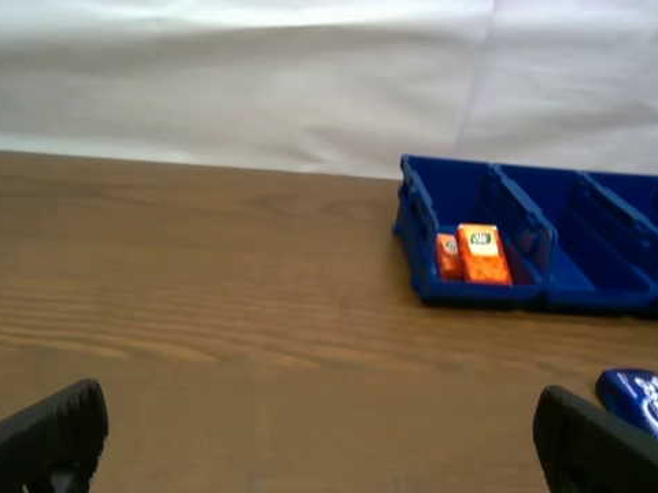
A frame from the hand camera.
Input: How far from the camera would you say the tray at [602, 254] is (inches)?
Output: 17.4
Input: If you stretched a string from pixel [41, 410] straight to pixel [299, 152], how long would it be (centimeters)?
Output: 53.7
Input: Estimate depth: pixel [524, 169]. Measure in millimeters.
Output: 492
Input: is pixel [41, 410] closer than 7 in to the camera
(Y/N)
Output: Y
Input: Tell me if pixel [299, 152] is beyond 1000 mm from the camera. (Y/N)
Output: N
